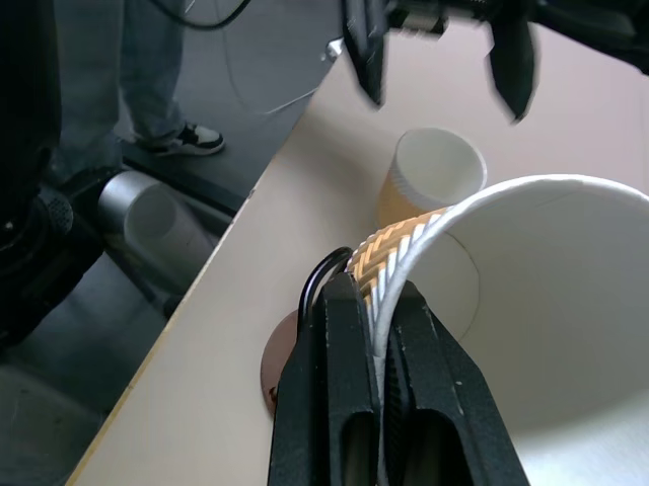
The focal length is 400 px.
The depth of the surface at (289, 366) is 66 millimeters.
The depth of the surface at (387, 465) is 64 millimeters.
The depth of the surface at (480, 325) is 141 millimeters.
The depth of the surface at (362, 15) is 182 millimeters.
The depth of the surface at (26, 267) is 354 millimeters.
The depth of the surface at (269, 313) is 306 millimeters.
